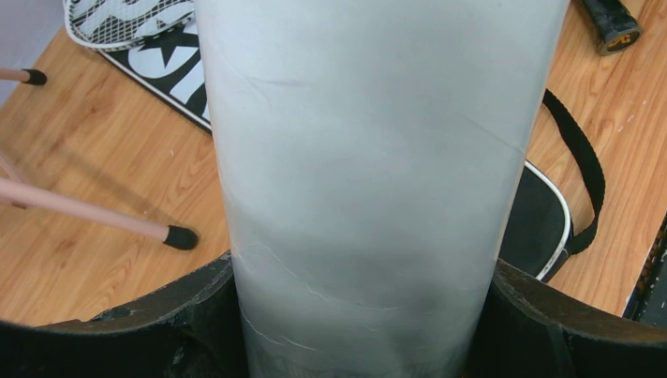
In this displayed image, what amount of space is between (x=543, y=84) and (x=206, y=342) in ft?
0.27

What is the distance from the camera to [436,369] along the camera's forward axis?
8.9 cm

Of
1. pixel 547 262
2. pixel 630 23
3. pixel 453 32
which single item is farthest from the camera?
pixel 630 23

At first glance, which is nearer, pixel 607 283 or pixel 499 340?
pixel 499 340

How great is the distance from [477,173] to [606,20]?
0.31 meters

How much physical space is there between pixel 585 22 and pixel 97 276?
496mm

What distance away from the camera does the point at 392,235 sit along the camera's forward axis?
68mm

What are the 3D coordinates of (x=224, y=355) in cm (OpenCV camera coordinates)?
(-2.5, 3.9, 9.6)

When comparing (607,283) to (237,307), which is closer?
(237,307)

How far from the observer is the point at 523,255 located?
10.17 inches

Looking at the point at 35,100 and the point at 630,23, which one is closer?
the point at 630,23

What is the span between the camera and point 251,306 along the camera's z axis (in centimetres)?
9.1

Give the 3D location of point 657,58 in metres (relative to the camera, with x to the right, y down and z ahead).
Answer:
(0.247, -0.100, 0.288)

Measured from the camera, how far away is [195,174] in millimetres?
405

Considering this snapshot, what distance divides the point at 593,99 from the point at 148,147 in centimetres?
41.9

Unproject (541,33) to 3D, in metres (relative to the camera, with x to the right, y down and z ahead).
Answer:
(0.032, -0.024, 0.059)

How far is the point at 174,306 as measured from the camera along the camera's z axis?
80 mm

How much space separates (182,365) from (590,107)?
0.33 m

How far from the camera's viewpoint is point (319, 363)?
86 millimetres

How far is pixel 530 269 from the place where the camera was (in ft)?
0.83

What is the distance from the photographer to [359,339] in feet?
0.26

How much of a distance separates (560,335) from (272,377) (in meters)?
0.07

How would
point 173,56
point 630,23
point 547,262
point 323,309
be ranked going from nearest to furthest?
point 323,309 < point 547,262 < point 630,23 < point 173,56
